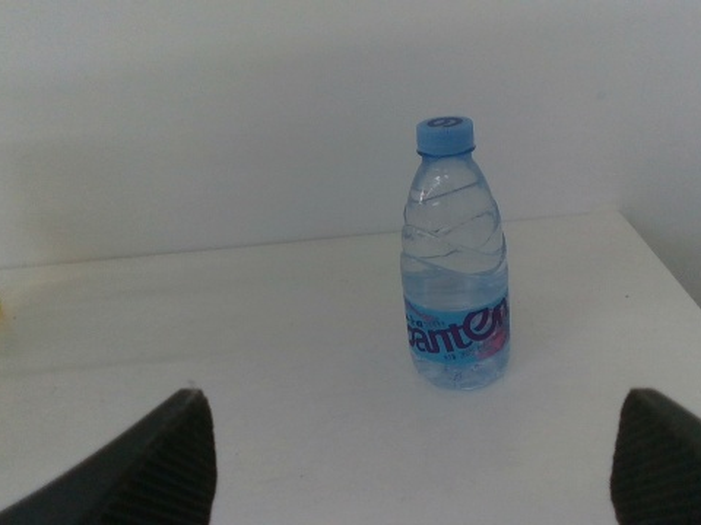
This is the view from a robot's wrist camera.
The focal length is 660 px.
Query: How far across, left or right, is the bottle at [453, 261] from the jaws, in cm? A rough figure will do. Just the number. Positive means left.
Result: -3
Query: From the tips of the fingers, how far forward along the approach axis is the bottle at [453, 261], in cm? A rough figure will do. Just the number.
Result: 25
